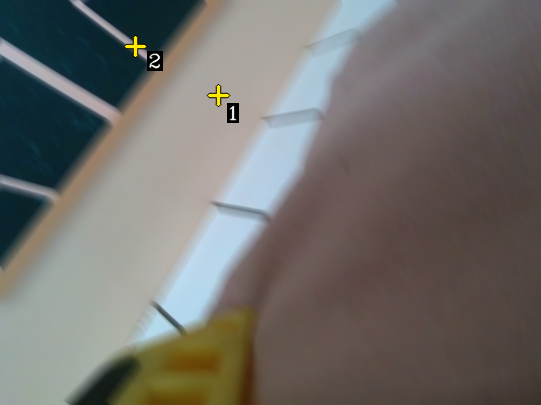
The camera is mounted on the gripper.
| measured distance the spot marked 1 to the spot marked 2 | 0.077 m |
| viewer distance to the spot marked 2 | 0.254 m |
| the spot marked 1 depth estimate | 0.300 m |
